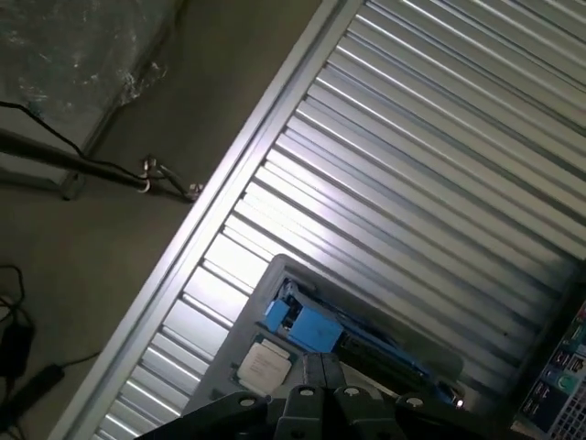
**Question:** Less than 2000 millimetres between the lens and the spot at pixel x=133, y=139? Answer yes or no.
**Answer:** yes

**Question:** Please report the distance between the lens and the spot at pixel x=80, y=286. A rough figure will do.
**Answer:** 118 centimetres

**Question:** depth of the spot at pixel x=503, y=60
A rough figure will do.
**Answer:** 37 centimetres

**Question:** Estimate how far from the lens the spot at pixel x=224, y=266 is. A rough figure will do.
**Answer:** 36 centimetres

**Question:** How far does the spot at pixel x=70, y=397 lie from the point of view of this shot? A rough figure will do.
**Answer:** 116 centimetres

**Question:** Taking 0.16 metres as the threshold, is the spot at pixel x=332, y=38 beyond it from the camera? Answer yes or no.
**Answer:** yes

